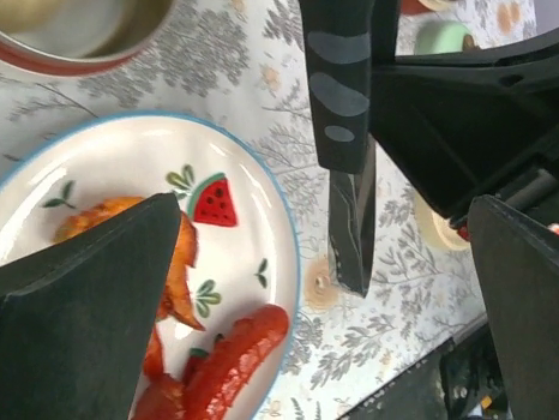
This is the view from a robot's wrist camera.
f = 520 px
**To land on the glossy red sausage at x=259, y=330, should the steel bowl at x=107, y=23 move up or down on screen?
(1) up (2) down**
2

**Name the horizontal side of the gripper, as seen in the picture, where the steel bowl at x=107, y=23 is.
(1) left (2) right**
1

**Moving the plate at x=139, y=153 toward the glossy red sausage: is that a move to the left or to the right in this view?
(1) right (2) left**
1

**Would a 8 centimetres advance of the gripper push its fingertips past the spot where they're even with the steel bowl at x=107, y=23?
(1) No (2) Yes**
1

**On screen, relative to the plate at x=139, y=153, is the steel bowl at x=107, y=23 up or down?
(1) up (2) down**
1

